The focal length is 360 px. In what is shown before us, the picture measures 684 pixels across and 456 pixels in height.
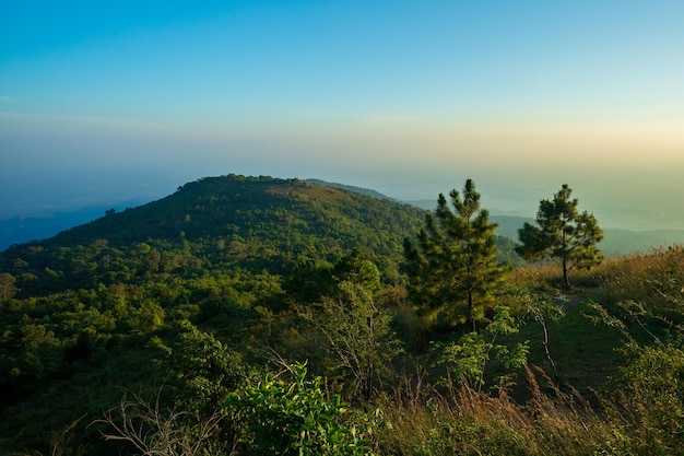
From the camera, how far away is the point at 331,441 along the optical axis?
2.06 m

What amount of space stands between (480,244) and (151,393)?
14249 millimetres

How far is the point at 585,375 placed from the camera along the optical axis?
6.73 m

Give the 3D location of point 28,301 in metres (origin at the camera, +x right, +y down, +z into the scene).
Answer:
(-39.87, 9.32, 45.69)

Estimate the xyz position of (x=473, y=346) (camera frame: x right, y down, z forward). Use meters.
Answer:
(2.10, 1.88, 5.71)

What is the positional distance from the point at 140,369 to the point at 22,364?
9040 mm

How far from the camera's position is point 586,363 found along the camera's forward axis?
7.18m

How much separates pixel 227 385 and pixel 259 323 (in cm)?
1966

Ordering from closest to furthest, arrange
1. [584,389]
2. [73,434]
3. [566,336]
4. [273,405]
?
[273,405] → [584,389] → [566,336] → [73,434]

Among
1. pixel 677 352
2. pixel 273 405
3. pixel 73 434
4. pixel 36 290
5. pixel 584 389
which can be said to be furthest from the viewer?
pixel 36 290

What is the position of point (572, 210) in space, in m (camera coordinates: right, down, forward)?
(7.86, -0.60, 12.26)

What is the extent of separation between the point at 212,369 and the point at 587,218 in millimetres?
12434

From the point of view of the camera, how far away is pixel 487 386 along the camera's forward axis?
7562 millimetres

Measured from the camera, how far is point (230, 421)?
19.6 feet

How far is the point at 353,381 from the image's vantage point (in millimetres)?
8070

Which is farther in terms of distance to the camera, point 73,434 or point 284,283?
point 284,283

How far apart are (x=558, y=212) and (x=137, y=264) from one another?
78037mm

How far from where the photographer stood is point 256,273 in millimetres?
58469

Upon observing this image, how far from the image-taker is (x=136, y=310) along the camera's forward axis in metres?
40.0

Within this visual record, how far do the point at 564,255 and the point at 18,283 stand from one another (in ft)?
286

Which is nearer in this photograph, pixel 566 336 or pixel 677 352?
pixel 677 352

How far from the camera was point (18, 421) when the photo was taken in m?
18.3
